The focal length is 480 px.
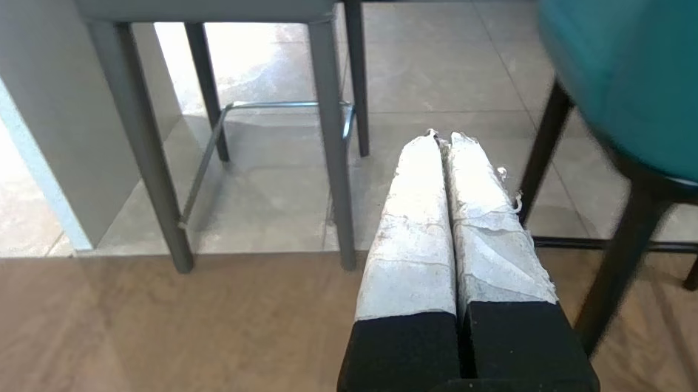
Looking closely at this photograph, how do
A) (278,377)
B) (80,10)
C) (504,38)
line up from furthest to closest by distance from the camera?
1. (504,38)
2. (278,377)
3. (80,10)

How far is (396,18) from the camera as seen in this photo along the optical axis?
213.1 centimetres

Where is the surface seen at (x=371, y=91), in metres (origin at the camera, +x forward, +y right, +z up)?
(1.624, 0.080, 0.358)

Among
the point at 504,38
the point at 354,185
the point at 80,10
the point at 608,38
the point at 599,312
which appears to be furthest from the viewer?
the point at 504,38

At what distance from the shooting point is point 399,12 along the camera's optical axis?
7.204 feet

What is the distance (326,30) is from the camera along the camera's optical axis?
711 millimetres

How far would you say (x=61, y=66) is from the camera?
39.57 inches

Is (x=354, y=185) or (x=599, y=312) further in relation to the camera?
(x=354, y=185)

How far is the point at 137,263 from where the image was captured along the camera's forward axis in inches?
42.49

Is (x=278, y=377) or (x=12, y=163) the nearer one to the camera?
(x=278, y=377)

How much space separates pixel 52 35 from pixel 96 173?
0.30m

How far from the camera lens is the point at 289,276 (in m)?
1.02

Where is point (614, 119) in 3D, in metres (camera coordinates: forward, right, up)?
(0.375, 0.221, 0.064)

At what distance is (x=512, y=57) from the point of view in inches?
69.97

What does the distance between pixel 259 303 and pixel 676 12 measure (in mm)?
855

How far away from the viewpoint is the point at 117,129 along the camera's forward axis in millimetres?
1211

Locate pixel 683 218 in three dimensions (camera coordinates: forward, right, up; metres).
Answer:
(1.060, 0.795, -0.056)

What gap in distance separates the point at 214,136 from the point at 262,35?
3.426ft

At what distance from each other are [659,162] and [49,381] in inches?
38.75

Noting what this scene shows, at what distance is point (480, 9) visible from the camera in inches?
85.65

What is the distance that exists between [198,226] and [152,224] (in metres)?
0.11

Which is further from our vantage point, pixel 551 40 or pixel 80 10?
pixel 80 10

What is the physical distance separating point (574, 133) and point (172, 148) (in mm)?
1173
